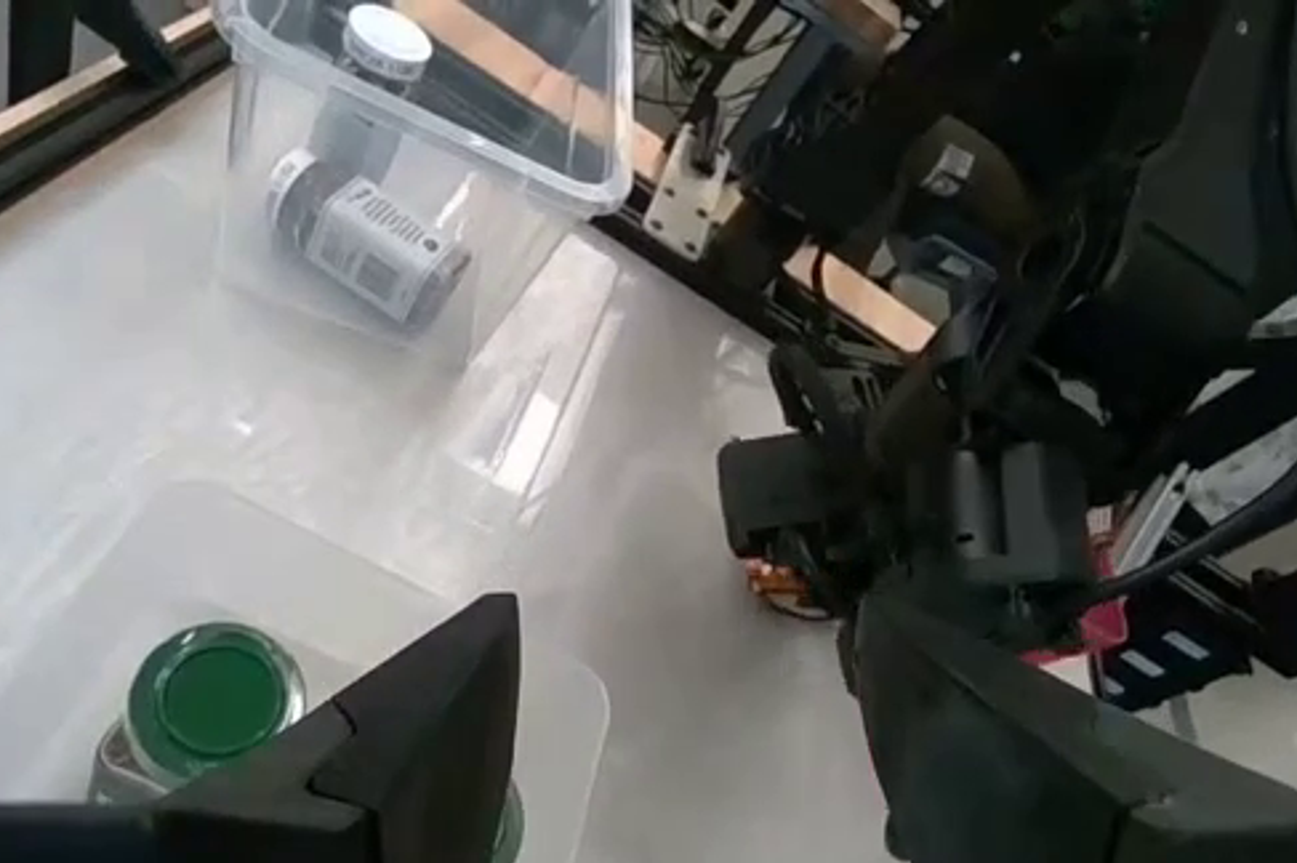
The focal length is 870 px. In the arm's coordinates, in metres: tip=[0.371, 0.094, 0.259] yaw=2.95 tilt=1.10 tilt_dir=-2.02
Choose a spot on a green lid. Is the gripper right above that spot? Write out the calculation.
Green lid: pixel (219, 688)
Where the gripper would land: below the image
Gap right in the image ≈ -0.054 m
Gap up in the image ≈ 0.052 m
Image right, in the arm's axes = (cos(yaw), sin(yaw)) = (cos(2.95), sin(2.95)) = (-0.982, 0.190)
Image up, in the arm's axes = (-sin(yaw), cos(yaw)) = (-0.190, -0.982)
Move = gap right × image right + gap up × image up = -0.054 × (-0.982, 0.190) + 0.052 × (-0.190, -0.982) = (0.043, -0.061) m
New position = tip + move = (0.371, 0.094) + (0.043, -0.061) = (0.414, 0.033) m
Distance to move = √(0.043² + (-0.061)²) = 0.075 m
Lined up (within 0.02 m)? 0.075 ≥ 0.02, so no
